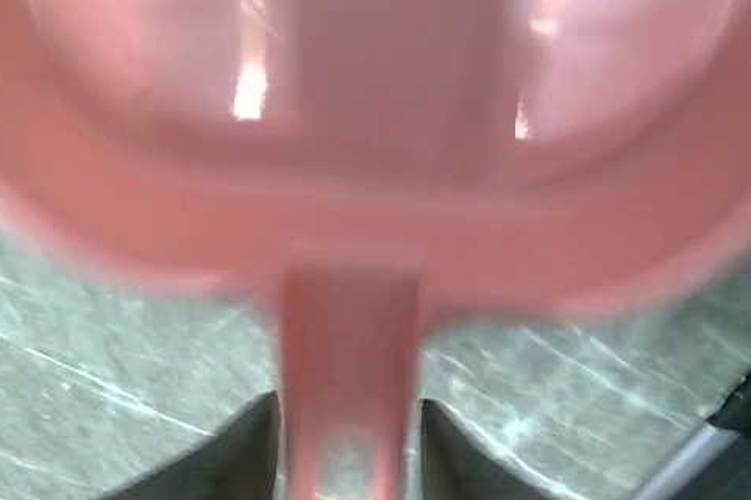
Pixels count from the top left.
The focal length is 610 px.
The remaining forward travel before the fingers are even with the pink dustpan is 0.030 m.
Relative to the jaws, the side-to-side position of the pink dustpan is 0.008 m to the right.
